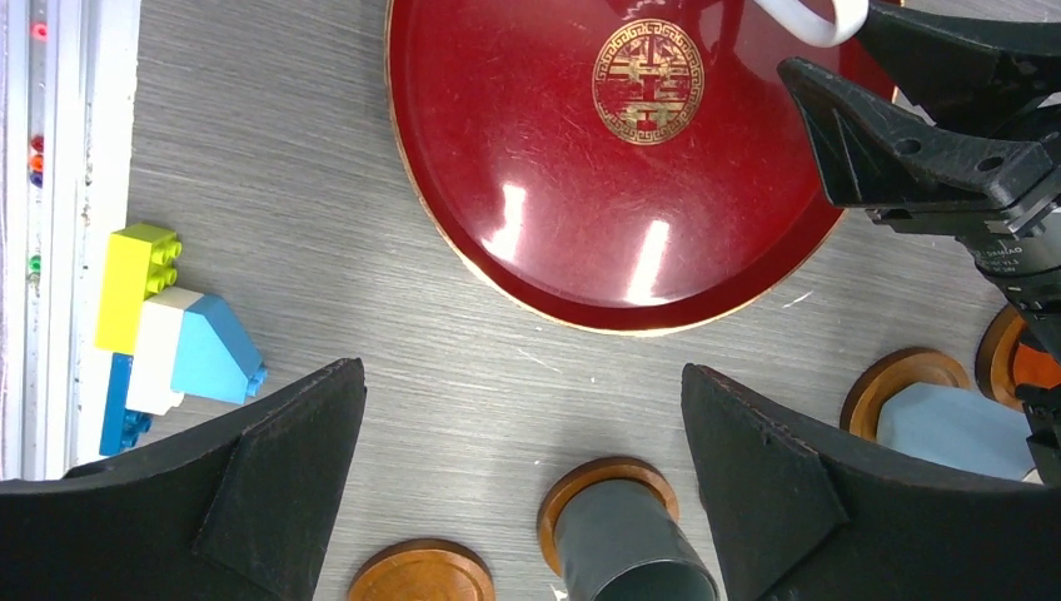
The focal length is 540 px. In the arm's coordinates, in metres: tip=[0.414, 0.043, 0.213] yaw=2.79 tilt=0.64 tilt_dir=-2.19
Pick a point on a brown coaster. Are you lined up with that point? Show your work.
Brown coaster: at (426, 569)
Going straight down, the gripper lands at: (468, 261)
Gap right in the image ≈ -0.033 m
Gap up in the image ≈ -0.228 m
Image right, in the arm's axes = (cos(yaw), sin(yaw)) = (cos(2.79), sin(2.79)) = (-0.939, 0.344)
Image up, in the arm's axes = (-sin(yaw), cos(yaw)) = (-0.344, -0.939)
Move = gap right × image right + gap up × image up = -0.033 × (-0.939, 0.344) + (-0.228) × (-0.344, -0.939) = (0.109, 0.203) m
Goal = tip + move = (0.414, 0.043) + (0.109, 0.203) = (0.523, 0.246) m
Length of the move = √(0.109² + 0.203²) = 0.230 m
Lined up (within 0.02 m)? 0.230 ≥ 0.02, so no
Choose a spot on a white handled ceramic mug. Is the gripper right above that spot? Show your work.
White handled ceramic mug: at (823, 34)
Going straight down, the gripper lands at: (468, 261)
Gap right in the image ≈ 0.174 m
Gap up in the image ≈ 0.118 m
Image right, in the arm's axes = (cos(yaw), sin(yaw)) = (cos(2.79), sin(2.79)) = (-0.939, 0.344)
Image up, in the arm's axes = (-sin(yaw), cos(yaw)) = (-0.344, -0.939)
Move = gap right × image right + gap up × image up = 0.174 × (-0.939, 0.344) + 0.118 × (-0.344, -0.939) = (-0.204, -0.051) m
Goal = tip + move = (0.414, 0.043) + (-0.204, -0.051) = (0.210, -0.008) m
Length of the move = √((-0.204)² + (-0.051)²) = 0.210 m
Lined up (within 0.02 m)? 0.210 ≥ 0.02, so no
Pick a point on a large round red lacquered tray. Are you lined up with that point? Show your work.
Large round red lacquered tray: at (634, 222)
Going straight down, the gripper lands at: (468, 261)
Gap right in the image ≈ 0.108 m
Gap up in the image ≈ 0.018 m
Image right, in the arm's axes = (cos(yaw), sin(yaw)) = (cos(2.79), sin(2.79)) = (-0.939, 0.344)
Image up, in the arm's axes = (-sin(yaw), cos(yaw)) = (-0.344, -0.939)
Move = gap right × image right + gap up × image up = 0.108 × (-0.939, 0.344) + 0.018 × (-0.344, -0.939) = (-0.108, 0.020) m
Goal = tip + move = (0.414, 0.043) + (-0.108, 0.020) = (0.306, 0.063) m
Length of the move = √((-0.108)² + 0.020²) = 0.110 m
Lined up (within 0.02 m)? 0.110 ≥ 0.02, so no
